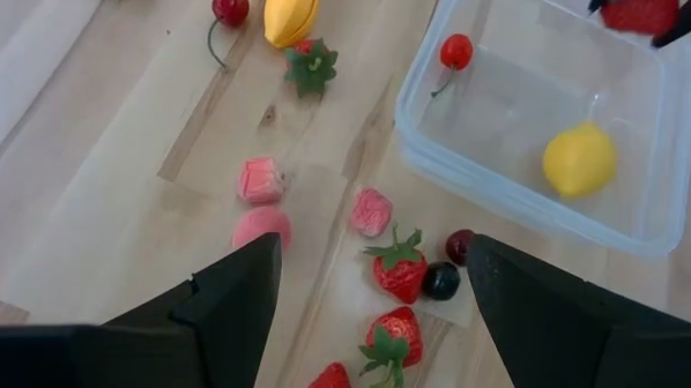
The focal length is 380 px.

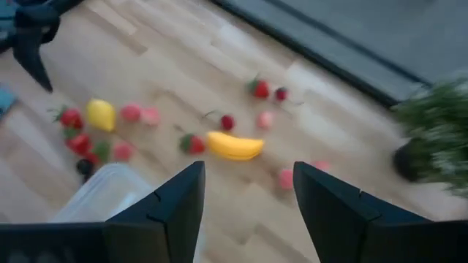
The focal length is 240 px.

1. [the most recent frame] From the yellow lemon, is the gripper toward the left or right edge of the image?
Right
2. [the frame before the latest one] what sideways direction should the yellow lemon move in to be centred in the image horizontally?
Left
